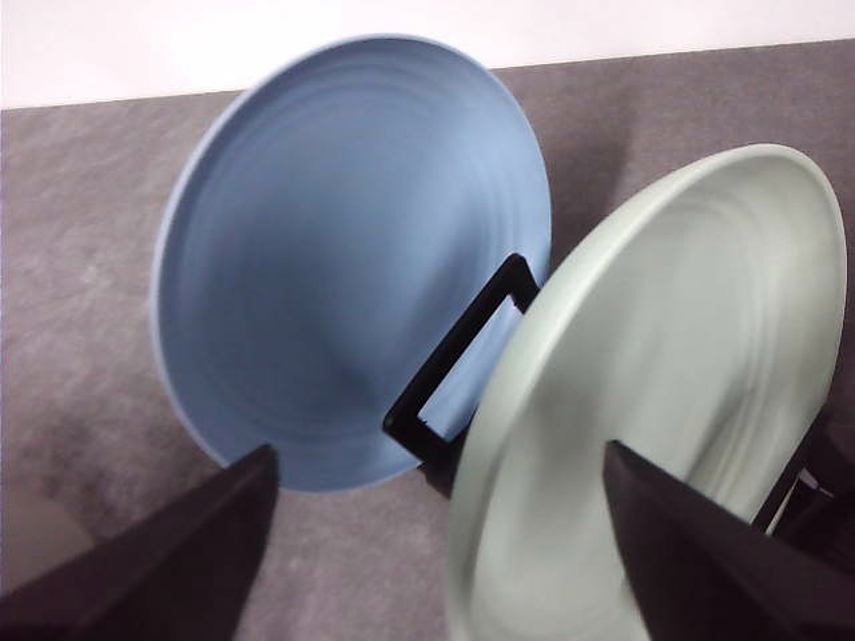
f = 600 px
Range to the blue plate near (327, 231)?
26.5 centimetres
